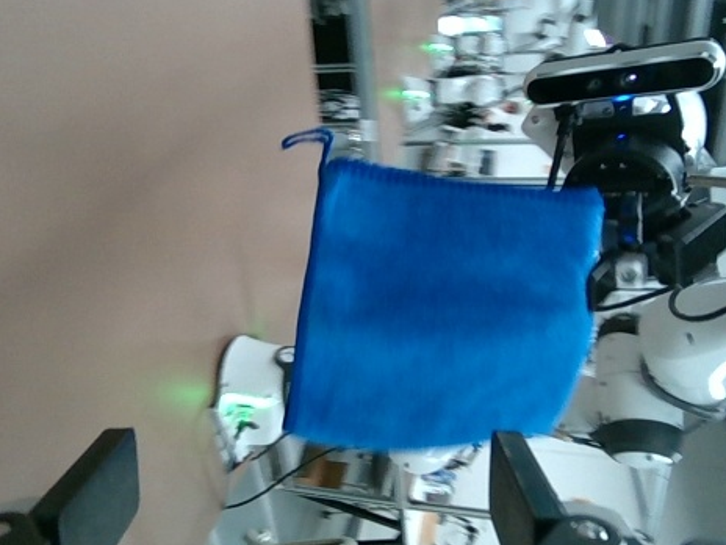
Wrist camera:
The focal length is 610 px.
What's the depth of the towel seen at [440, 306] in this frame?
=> 31.4 cm
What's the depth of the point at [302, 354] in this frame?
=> 31.3 cm
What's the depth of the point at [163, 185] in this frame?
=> 86.1 cm
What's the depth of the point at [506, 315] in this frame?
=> 31.7 cm
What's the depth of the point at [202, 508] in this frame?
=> 103.1 cm
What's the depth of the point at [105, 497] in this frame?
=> 13.4 cm
